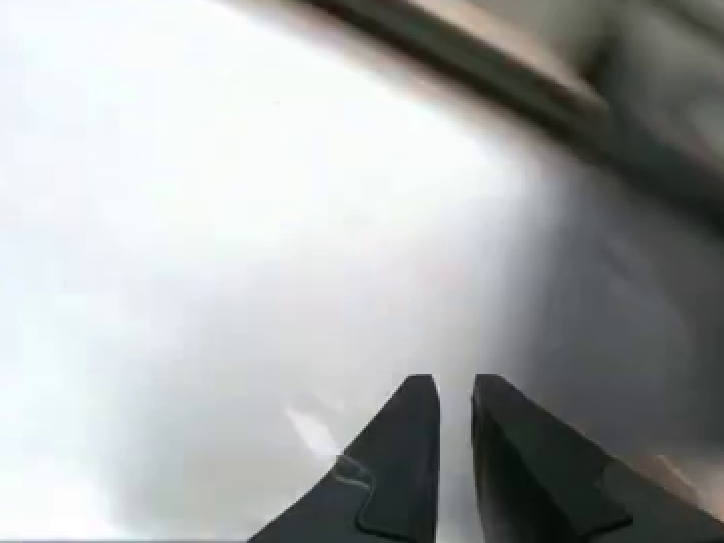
- If I'm looking through this camera, how far away is the point at (664, 475)?
- 27.1 centimeters
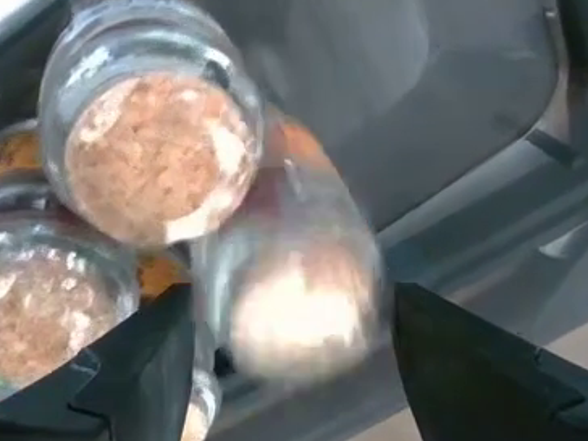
- If I'm looking through this camera, how far away is the point at (532, 314)?
- 22.3 centimeters
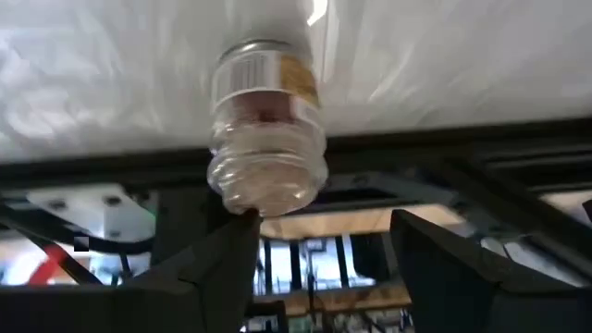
- If I'm looking through this camera, how far away is the point at (234, 319)?
- 7.8 centimeters
